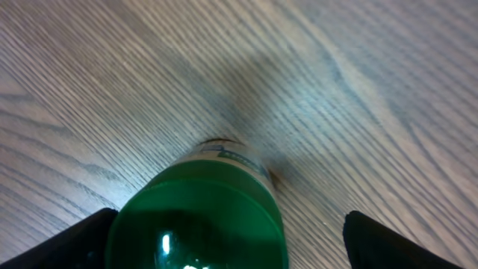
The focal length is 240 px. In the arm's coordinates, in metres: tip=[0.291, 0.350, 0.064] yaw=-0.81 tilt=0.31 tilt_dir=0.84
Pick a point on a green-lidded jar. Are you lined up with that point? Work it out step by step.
Green-lidded jar: pixel (199, 221)
Spot straight below the gripper: (236, 222)
Error right in the image ≈ -0.010 m
Error up in the image ≈ 0.010 m
Image right, in the arm's axes = (cos(yaw), sin(yaw)) = (cos(-0.81), sin(-0.81)) = (0.689, -0.724)
Image up, in the arm's axes = (-sin(yaw), cos(yaw)) = (0.724, 0.689)
Move = error right × image right + error up × image up = -0.010 × (0.689, -0.724) + 0.010 × (0.724, 0.689) = (0.000, 0.014) m
Target = tip + move = (0.291, 0.350) + (0.000, 0.014) = (0.291, 0.364) m
Length of the move = √(0.000² + 0.014²) = 0.014 m
Lined up (within 0.02 m)? 0.014 < 0.02, so yes
